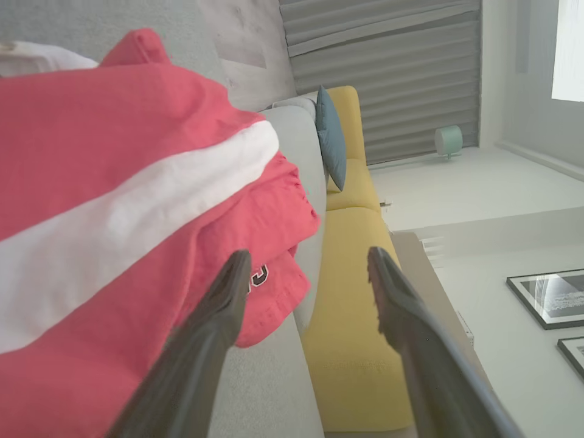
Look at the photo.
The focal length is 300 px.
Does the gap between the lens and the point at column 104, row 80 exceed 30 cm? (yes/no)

No

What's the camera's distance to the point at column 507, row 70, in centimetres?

Around 315 cm

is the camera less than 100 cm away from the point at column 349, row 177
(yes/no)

No

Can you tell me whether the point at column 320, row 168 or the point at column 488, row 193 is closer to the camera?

The point at column 320, row 168

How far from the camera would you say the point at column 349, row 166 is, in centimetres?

Around 256 cm

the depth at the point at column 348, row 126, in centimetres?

Around 280 cm

